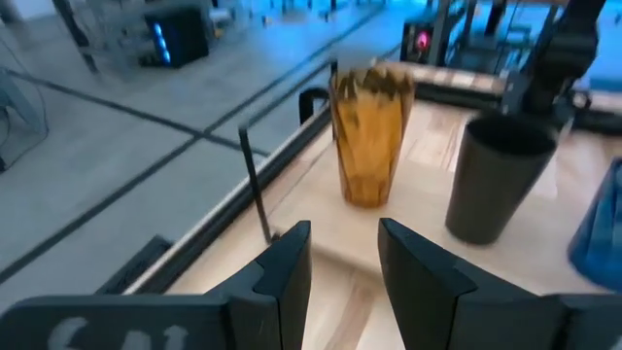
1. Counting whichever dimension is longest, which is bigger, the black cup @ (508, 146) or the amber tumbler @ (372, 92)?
amber tumbler
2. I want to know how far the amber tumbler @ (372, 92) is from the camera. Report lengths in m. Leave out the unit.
0.357
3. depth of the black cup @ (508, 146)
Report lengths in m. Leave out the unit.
0.311
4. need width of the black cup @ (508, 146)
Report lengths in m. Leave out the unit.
0.067
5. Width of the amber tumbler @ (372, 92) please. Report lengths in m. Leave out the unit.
0.069
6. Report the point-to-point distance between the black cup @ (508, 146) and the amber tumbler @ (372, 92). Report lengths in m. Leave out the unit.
0.150
